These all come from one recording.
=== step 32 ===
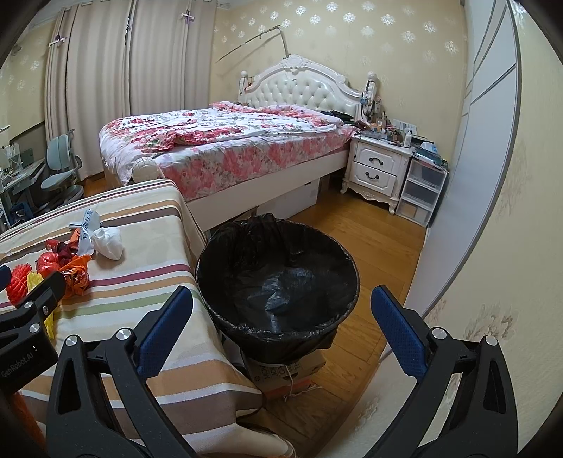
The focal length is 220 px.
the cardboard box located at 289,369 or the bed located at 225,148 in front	The cardboard box.
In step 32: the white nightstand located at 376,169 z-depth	1.605 metres.
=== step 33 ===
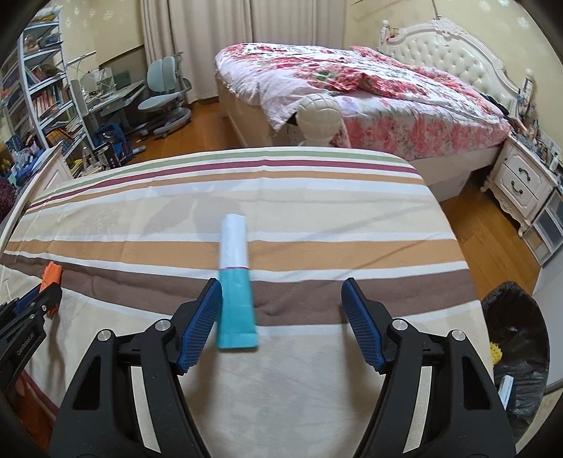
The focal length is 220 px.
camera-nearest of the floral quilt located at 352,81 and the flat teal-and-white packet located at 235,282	The flat teal-and-white packet.
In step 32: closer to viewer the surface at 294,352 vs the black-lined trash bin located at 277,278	The surface at 294,352.
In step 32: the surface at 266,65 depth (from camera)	2.239 metres.
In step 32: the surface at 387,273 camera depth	1.106 metres.
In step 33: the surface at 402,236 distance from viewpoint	0.157 metres.
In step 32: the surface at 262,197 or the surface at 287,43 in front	The surface at 262,197.
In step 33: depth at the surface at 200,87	2.061 metres.
